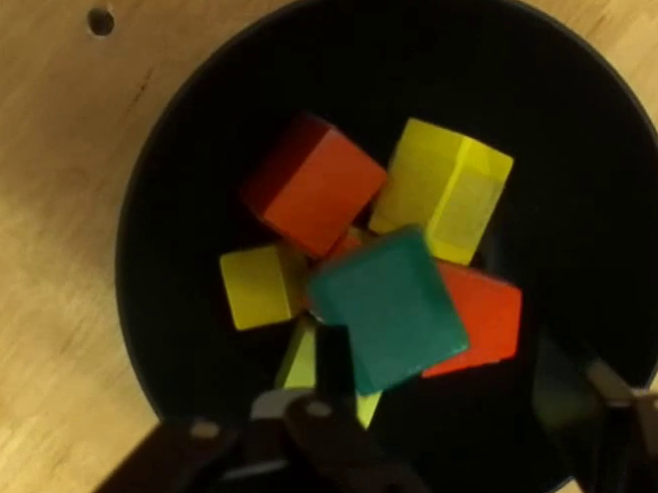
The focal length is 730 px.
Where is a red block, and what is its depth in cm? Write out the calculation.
Location: (490, 317)
Endpoints: (469, 368), (481, 272)
Apparent size = √((481 − 469)² + (368 − 272)²) = 97 px
True size ≈ 3.4 cm
Distance from the camera = focal length × true size ÷ apparent size = 730 × 3.4 ÷ 97 = 25.6 cm
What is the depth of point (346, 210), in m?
0.241
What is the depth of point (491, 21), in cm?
21.4
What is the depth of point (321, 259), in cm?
24.8
